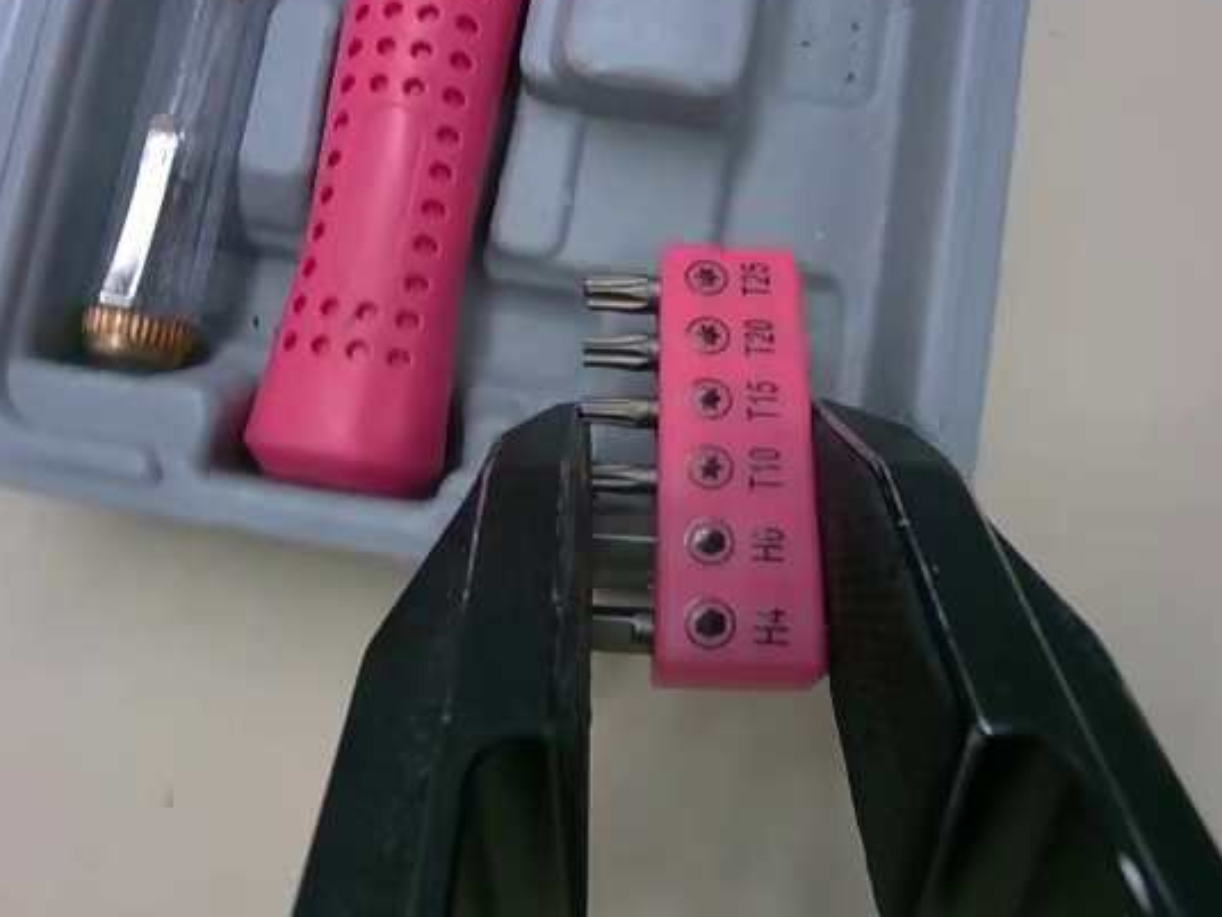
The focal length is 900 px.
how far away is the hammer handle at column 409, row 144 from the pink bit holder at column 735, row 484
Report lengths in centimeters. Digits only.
5.7
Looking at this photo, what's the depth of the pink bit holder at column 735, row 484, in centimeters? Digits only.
8.8
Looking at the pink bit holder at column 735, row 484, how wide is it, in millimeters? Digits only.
16
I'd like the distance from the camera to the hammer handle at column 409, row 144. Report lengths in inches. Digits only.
4.2
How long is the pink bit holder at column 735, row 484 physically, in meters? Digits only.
0.048
